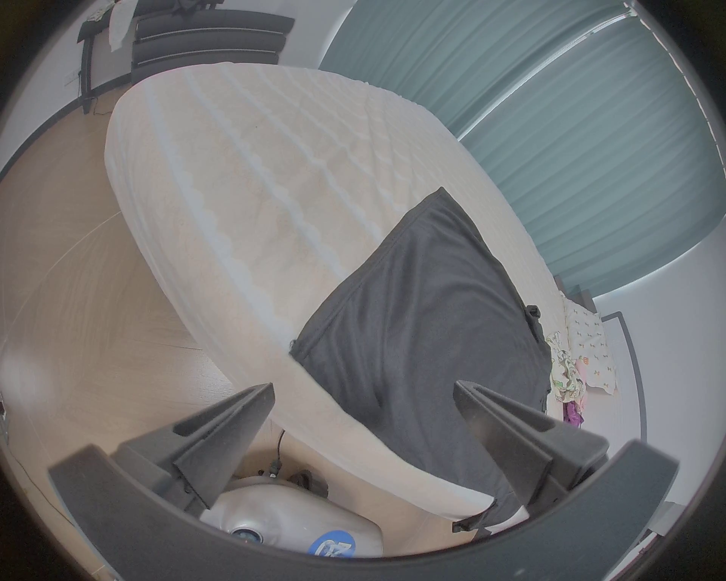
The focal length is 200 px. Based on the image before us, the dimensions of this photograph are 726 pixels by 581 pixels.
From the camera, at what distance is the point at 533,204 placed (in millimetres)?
1125

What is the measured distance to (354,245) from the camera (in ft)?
0.673

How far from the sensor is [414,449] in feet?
0.493

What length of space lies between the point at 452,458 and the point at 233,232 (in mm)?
316

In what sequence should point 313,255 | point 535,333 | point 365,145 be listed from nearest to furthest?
point 313,255, point 365,145, point 535,333

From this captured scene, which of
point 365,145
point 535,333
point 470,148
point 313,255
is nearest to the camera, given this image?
point 313,255

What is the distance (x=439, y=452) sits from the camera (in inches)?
6.31

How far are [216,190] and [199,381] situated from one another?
0.482 metres

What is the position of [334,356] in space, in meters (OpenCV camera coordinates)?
(-0.022, 0.051, 0.147)

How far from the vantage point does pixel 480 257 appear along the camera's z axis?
0.352m

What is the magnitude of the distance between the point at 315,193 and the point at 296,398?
8.05 inches

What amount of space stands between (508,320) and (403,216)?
0.990 feet

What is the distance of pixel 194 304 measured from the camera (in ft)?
0.457

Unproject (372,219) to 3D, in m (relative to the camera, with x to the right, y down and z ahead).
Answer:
(0.012, -0.087, 0.235)

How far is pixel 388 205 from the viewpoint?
0.264 meters

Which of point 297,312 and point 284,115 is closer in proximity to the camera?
point 297,312

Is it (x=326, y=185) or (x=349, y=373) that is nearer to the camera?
(x=349, y=373)

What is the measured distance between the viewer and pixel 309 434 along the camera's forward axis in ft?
0.496

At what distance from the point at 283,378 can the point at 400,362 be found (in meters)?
0.102

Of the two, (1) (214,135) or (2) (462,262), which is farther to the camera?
(2) (462,262)

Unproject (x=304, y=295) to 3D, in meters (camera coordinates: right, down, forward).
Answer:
(-0.047, 0.005, 0.158)

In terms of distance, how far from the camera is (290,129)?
0.223 meters

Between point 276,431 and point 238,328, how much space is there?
468 mm
